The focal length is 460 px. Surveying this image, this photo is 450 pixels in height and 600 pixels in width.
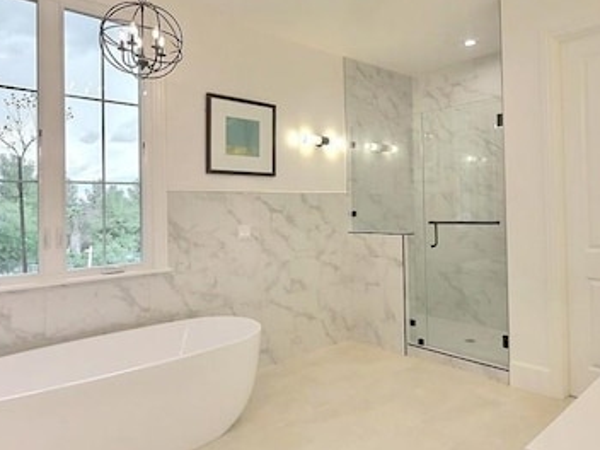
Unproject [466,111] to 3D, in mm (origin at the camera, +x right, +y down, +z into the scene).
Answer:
(1585, -1076, 4095)

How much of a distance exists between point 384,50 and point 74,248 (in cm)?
295

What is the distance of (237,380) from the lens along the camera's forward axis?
2.65 meters

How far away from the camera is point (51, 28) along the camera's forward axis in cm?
288

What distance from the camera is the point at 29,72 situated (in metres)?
2.84

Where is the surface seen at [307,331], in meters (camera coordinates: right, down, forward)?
(0.10, 0.92, 4.03)

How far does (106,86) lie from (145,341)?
1.66 meters

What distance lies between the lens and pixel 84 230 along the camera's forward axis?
304 centimetres

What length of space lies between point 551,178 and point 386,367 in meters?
1.92

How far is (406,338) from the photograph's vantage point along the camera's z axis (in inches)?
154

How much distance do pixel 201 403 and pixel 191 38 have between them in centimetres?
241

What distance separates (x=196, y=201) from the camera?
341 centimetres

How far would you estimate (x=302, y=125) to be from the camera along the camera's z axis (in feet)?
13.0

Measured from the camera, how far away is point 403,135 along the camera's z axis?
478 centimetres

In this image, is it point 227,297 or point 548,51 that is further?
point 227,297

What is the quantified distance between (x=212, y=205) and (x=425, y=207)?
210 centimetres

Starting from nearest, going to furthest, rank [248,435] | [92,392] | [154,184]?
[92,392], [248,435], [154,184]

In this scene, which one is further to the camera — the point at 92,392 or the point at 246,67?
the point at 246,67

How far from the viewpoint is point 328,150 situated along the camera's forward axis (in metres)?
4.16

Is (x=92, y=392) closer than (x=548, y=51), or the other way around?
(x=92, y=392)

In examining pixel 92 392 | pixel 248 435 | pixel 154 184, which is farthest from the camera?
pixel 154 184

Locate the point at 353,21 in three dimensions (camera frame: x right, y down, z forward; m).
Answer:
(0.43, -1.57, 3.41)

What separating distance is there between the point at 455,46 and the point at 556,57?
132 cm
